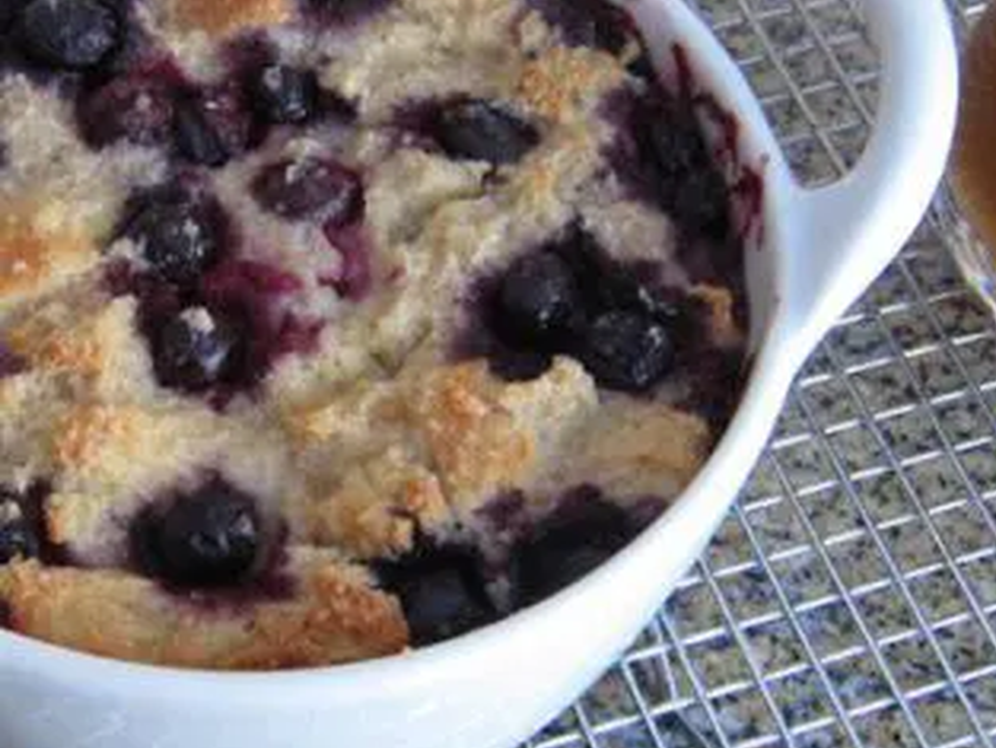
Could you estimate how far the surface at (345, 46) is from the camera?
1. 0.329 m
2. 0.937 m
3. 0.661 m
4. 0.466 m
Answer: 4. 0.466 m
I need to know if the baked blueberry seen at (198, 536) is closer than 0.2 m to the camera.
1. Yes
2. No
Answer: 2. No
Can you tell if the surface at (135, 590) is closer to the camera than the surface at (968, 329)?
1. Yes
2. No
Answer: 1. Yes
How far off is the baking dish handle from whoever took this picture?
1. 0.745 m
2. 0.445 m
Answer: 2. 0.445 m
